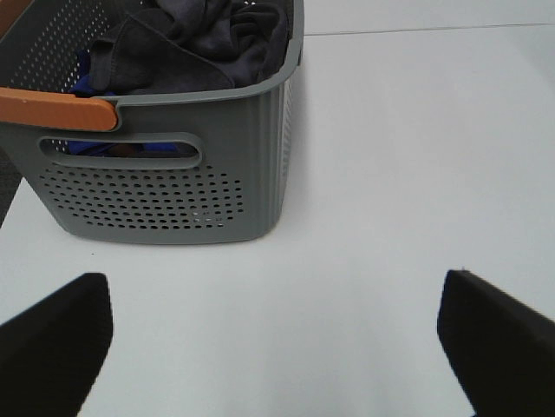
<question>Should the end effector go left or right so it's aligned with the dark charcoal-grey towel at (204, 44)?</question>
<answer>Left.</answer>
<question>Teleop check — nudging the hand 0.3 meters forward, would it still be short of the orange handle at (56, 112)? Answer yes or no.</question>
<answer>No.</answer>
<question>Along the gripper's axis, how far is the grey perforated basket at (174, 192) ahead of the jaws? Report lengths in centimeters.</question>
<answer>23.6 centimeters.</answer>
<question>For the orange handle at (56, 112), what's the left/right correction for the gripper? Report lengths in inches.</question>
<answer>5.6 inches to the left.</answer>
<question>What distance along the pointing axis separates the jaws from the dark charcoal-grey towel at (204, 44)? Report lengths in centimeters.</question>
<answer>43.0 centimeters.</answer>
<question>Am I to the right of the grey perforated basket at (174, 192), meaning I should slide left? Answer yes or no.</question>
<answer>Yes.</answer>
